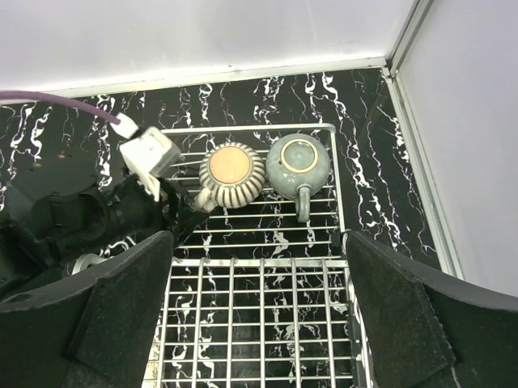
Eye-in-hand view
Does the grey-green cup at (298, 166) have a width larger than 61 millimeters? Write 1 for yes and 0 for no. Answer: 1
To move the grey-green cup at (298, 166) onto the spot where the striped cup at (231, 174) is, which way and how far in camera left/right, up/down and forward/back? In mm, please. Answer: left 95, down 11, forward 8
